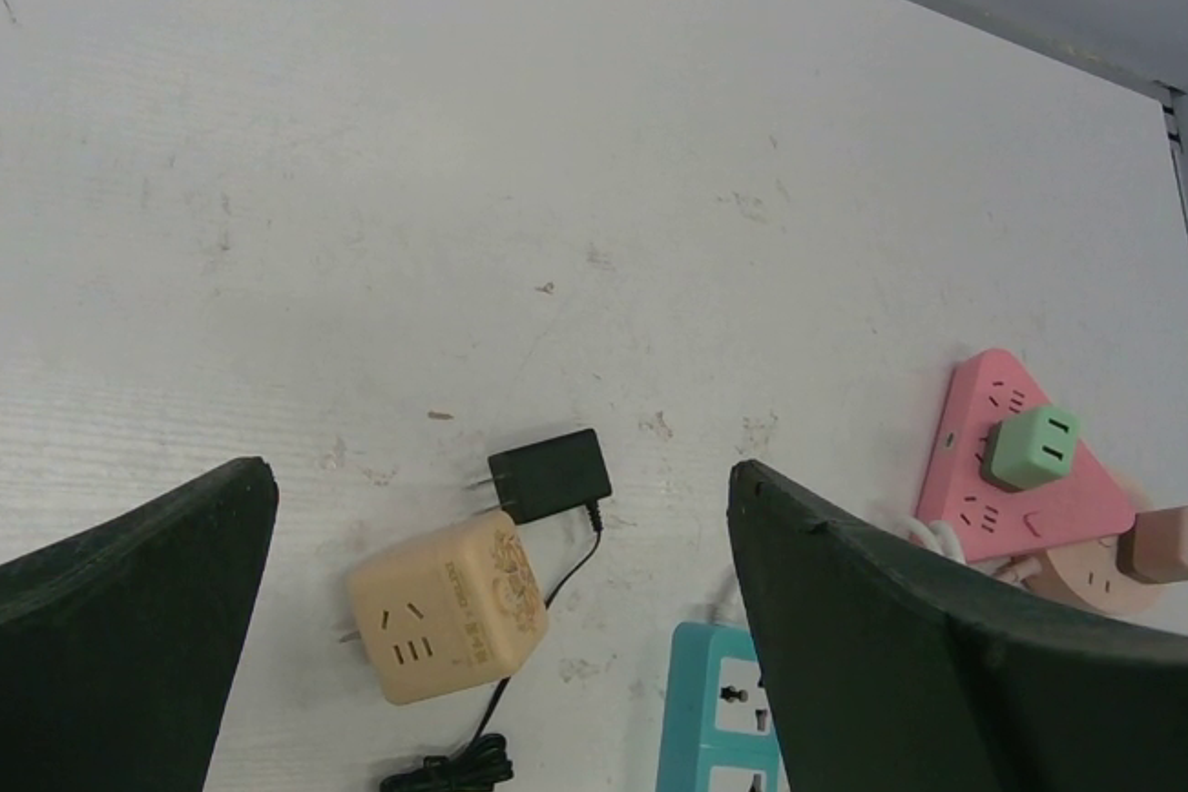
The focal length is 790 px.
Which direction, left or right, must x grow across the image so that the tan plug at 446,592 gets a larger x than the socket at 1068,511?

left

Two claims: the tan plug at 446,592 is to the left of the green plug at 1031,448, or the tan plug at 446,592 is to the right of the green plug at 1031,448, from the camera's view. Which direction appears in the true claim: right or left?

left

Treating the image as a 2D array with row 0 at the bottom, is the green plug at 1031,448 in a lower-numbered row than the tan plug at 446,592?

no

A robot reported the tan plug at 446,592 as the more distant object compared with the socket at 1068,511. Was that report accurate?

no

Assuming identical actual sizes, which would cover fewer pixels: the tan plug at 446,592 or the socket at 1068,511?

the socket

